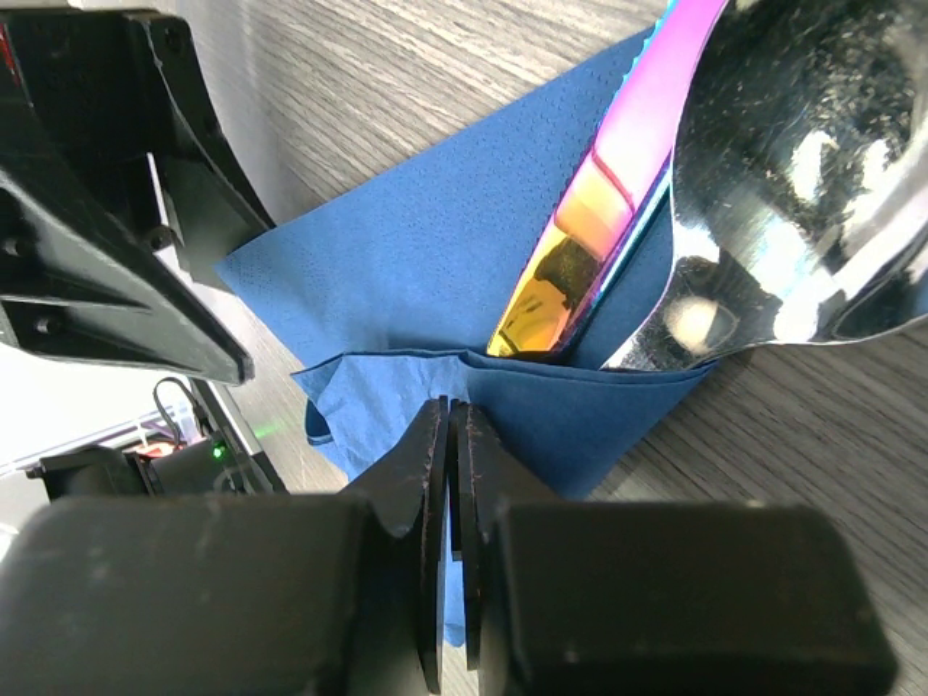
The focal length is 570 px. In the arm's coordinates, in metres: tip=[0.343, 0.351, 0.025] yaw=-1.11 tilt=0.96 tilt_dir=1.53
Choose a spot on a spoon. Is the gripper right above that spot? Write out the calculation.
Spoon: pixel (801, 167)
Where the gripper would land: (458, 414)
Error right in the image ≈ 0.068 m
Error up in the image ≈ 0.072 m
Image right, in the arm's axes = (cos(yaw), sin(yaw)) = (cos(-1.11), sin(-1.11)) = (0.445, -0.896)
Image up, in the arm's axes = (-sin(yaw), cos(yaw)) = (0.896, 0.445)
Move = error right × image right + error up × image up = 0.068 × (0.445, -0.896) + 0.072 × (0.896, 0.445) = (0.095, -0.029) m
Target = tip + move = (0.343, 0.351) + (0.095, -0.029) = (0.438, 0.322) m
Distance to move = √(0.095² + (-0.029)²) = 0.099 m
Lined up (within 0.02 m)? 0.099 ≥ 0.02, so no
